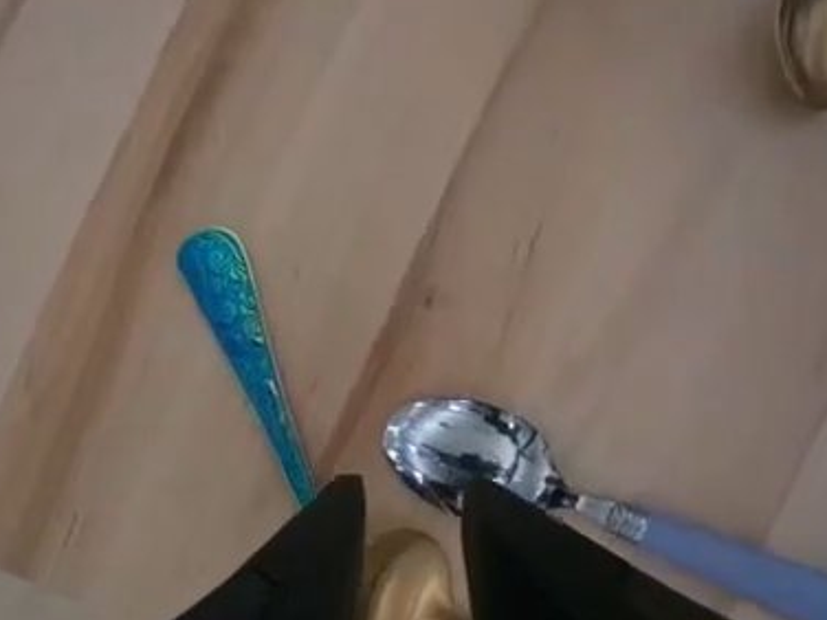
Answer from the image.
How much approach distance remains between the fingertips and the gold spoon (centimeters)? 7.9 cm
In the eye-in-hand camera, how far vertically is the gold spoon from the gripper's approach line (centimeters)? 6.9 cm down
